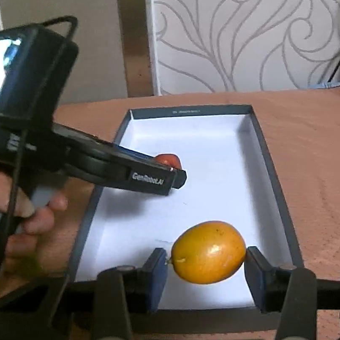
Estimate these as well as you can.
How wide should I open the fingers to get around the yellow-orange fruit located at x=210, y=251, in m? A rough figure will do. 0.03 meters
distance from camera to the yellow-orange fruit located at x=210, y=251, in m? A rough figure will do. 0.14 meters
